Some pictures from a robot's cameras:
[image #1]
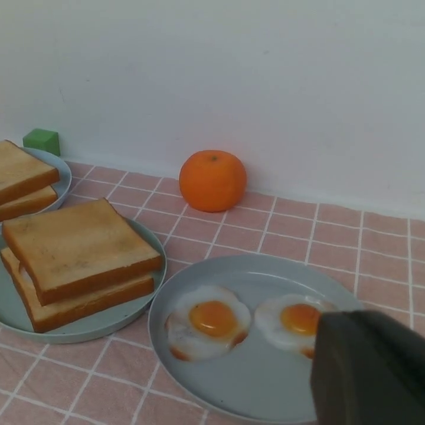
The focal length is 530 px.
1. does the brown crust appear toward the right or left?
Left.
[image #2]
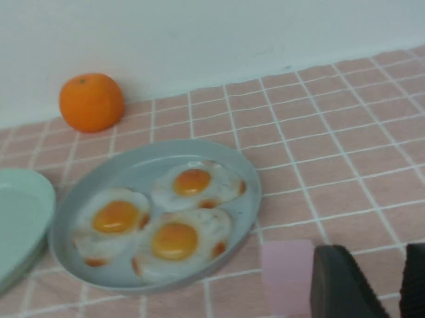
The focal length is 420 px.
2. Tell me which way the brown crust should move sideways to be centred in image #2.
Right.
